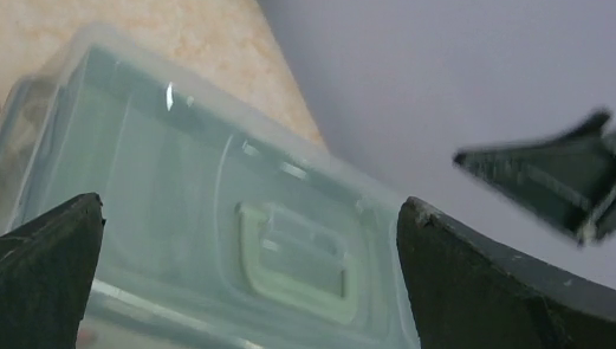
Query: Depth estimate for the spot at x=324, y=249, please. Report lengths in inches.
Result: Close to 15.7 inches.
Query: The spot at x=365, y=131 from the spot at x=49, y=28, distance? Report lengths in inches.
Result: About 20.8 inches.
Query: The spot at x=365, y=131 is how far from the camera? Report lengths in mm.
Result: 883 millimetres.
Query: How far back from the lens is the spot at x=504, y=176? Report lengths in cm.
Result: 35.5 centimetres from the camera.
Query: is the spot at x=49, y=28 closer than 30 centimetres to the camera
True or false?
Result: False.
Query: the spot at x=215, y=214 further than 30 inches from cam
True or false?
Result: False.
